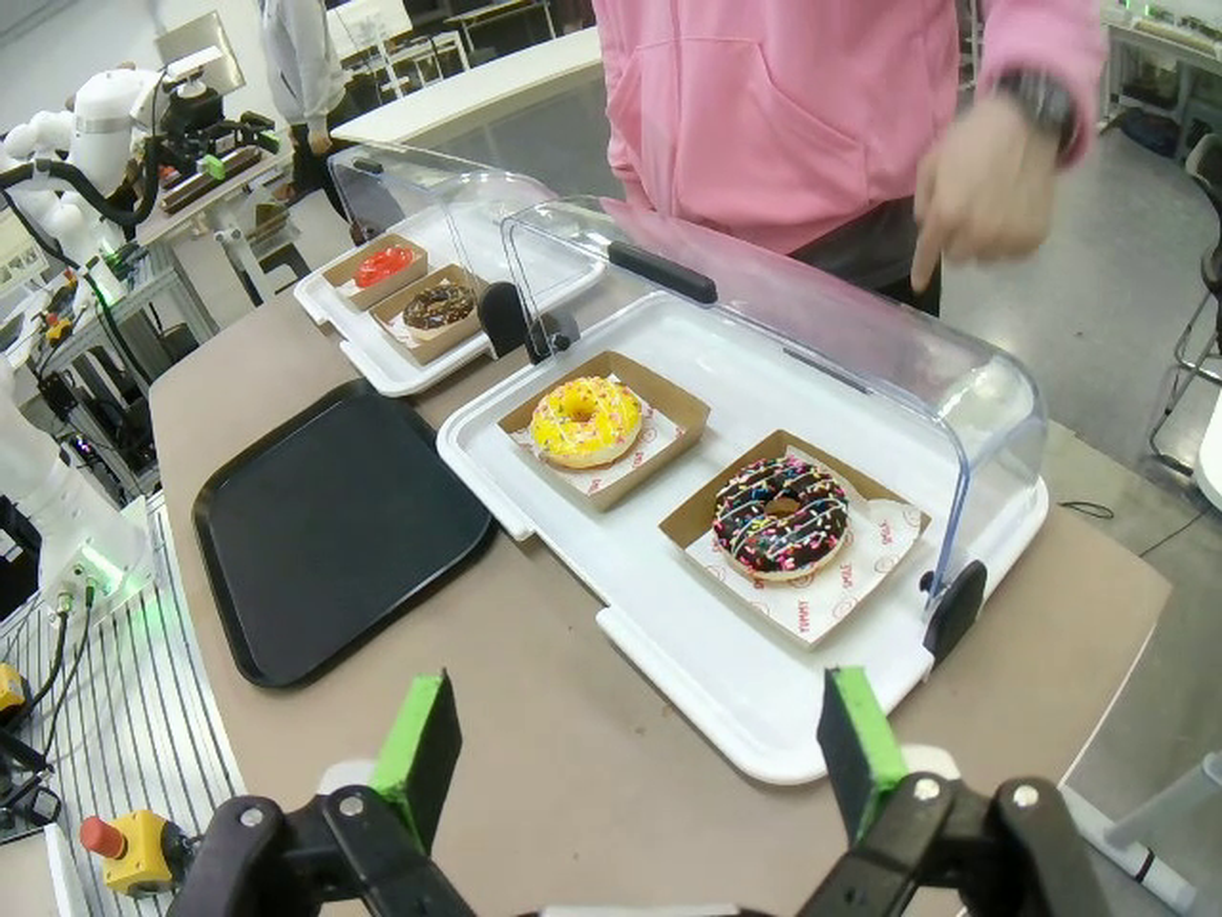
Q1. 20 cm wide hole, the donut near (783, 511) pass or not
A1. yes

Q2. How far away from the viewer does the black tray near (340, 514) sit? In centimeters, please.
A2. Looks like 61.1 cm.

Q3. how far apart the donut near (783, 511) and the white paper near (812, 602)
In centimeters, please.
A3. About 6.4 cm, straight-line.

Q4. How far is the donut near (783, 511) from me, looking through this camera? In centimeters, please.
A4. Roughly 44.7 cm from the viewpoint.

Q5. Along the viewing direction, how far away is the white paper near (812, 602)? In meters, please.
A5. Around 0.433 m.

